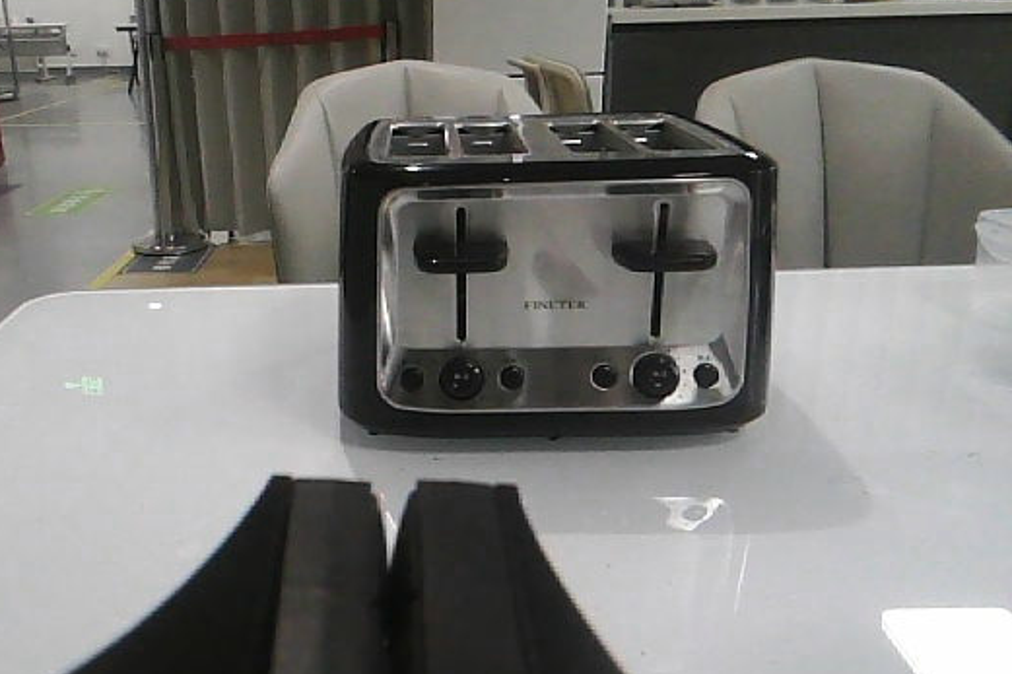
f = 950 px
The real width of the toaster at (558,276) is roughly 0.252m.
